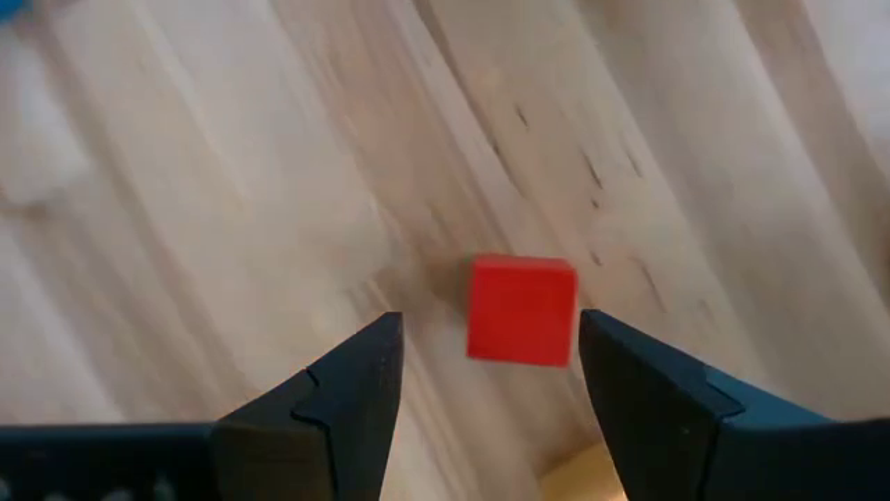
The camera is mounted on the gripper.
<question>How far do the arm's fingertips sit from the small red cube seen at [522, 309]?
[A] 25 millimeters
[B] 44 millimeters</question>
<answer>A</answer>
